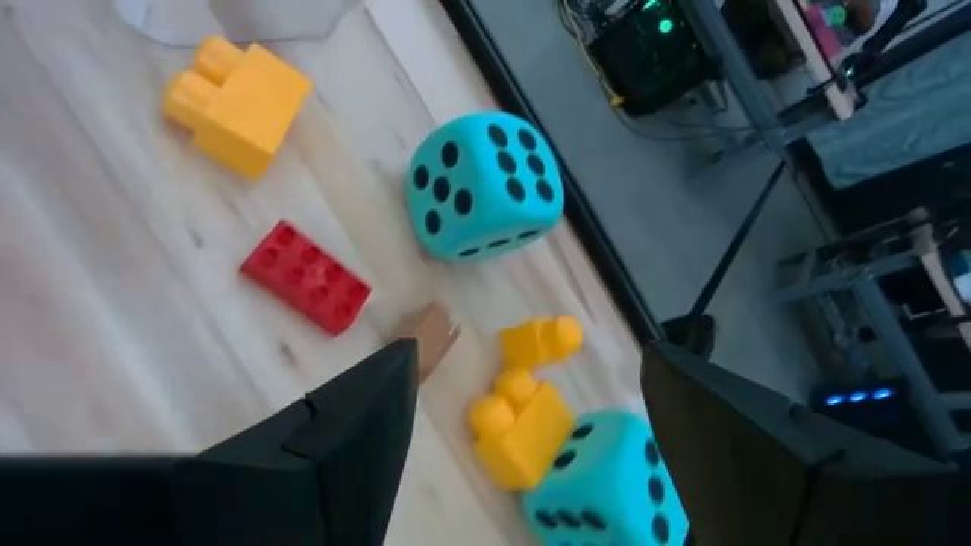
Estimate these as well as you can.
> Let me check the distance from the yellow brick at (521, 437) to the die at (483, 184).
approx. 161 mm
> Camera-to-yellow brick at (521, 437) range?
approx. 312 mm
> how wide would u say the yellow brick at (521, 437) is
approx. 63 mm
